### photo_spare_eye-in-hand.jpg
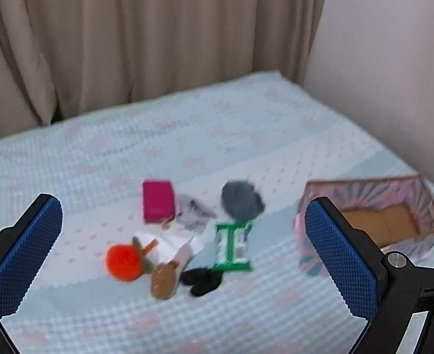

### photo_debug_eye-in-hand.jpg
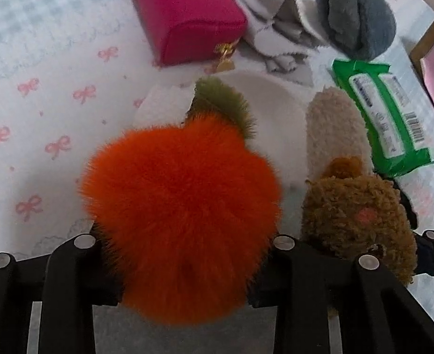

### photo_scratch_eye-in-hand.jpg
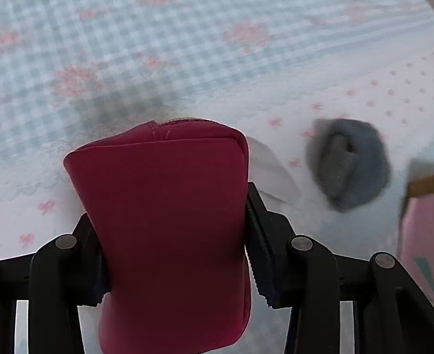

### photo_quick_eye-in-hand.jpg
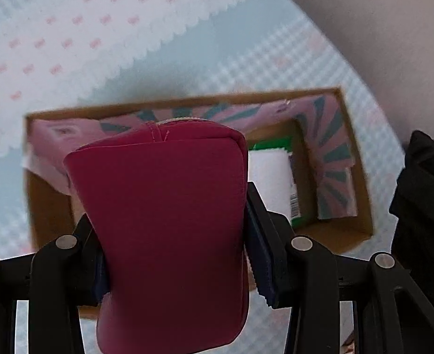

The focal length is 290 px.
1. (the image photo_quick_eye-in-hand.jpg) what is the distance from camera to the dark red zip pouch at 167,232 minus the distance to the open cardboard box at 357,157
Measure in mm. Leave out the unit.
-182
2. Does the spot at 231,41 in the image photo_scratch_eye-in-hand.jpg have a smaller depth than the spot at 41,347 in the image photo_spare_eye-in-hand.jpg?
yes
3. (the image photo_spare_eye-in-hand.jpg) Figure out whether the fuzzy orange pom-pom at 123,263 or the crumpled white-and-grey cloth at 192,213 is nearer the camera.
fuzzy orange pom-pom
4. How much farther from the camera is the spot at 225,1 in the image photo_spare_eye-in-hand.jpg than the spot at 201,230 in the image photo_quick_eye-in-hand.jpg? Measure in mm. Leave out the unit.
806
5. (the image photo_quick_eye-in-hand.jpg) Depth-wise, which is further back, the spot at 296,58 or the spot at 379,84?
spot at 379,84
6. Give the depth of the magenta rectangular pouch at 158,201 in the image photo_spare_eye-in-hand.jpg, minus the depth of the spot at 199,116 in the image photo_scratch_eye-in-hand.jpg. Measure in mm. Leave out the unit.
368
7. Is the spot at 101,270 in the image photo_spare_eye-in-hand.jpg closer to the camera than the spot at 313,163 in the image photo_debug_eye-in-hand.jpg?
no
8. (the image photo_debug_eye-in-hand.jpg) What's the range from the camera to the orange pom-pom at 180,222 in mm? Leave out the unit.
75
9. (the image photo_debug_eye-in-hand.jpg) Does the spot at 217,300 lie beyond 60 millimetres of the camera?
yes
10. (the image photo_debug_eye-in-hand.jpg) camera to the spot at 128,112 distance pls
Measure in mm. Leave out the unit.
180
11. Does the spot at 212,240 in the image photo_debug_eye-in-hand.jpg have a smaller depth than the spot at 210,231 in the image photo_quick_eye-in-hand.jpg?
yes
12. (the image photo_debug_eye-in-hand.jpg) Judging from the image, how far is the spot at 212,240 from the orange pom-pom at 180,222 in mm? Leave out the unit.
10
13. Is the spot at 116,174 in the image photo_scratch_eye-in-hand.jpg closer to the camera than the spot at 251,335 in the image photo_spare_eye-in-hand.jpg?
yes
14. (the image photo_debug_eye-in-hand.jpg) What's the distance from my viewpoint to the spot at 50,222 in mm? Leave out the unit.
140
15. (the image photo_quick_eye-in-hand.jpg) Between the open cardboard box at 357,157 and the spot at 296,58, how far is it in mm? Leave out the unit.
217
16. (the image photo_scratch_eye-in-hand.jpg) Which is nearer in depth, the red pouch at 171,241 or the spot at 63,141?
red pouch at 171,241
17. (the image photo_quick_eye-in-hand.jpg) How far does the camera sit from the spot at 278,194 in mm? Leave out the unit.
324
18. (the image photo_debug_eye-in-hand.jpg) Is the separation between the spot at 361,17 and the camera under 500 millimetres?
yes
